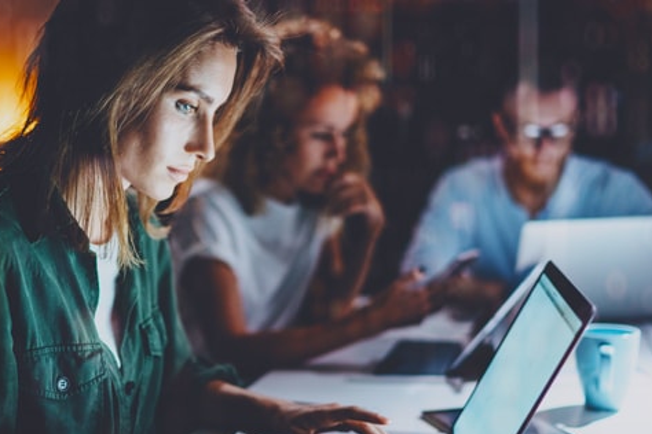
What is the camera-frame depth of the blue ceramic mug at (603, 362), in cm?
130.0
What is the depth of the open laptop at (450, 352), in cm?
160.7
